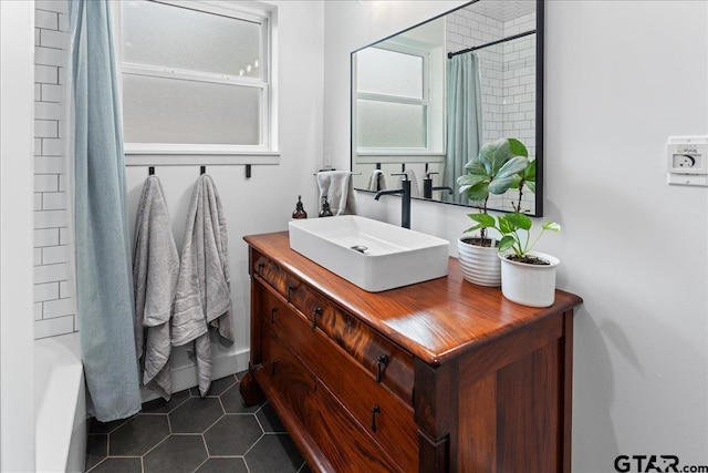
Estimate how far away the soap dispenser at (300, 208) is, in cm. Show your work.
Edge pixels: (299, 195), (299, 219)
Real size ≈ 13.4 cm
Apparent size = 219 - 195 = 24 px
Focal length ≈ 410 px
Depth = focal length × real size / apparent size = 410 × 13.4 / 24 = 228.9 cm
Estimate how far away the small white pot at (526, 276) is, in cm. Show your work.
Edge pixels: (500, 262), (559, 262)
Real size ≈ 16.3 cm
Apparent size = 559 - 500 = 59 px
Depth = focal length × real size / apparent size = 410 × 16.3 / 59 = 113.3 cm
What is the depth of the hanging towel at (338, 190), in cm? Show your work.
Edge pixels: (336, 170), (336, 216)
Real size ≈ 23.4 cm
Apparent size = 216 - 170 = 46 px
Depth = focal length × real size / apparent size = 410 × 23.4 / 46 = 208.6 cm
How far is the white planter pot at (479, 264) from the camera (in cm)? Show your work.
Edge pixels: (479, 236), (479, 285)
Real size ≈ 15.3 cm
Apparent size = 285 - 236 = 49 px
Depth = focal length × real size / apparent size = 410 × 15.3 / 49 = 128.0 cm
